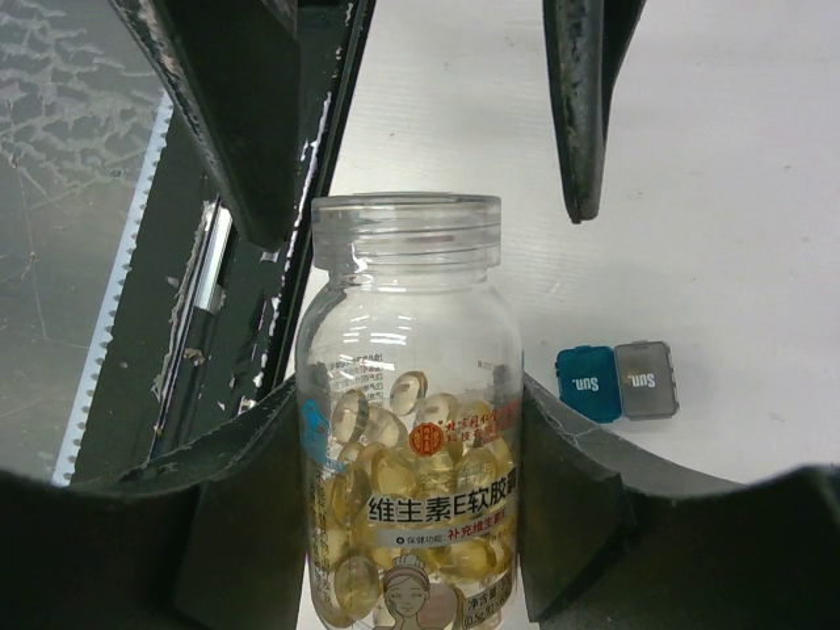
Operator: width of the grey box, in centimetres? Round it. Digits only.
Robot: 3
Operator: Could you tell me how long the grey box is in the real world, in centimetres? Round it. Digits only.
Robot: 4
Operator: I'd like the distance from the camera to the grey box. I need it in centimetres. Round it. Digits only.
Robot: 26
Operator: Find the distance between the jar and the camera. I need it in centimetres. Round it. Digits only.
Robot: 9
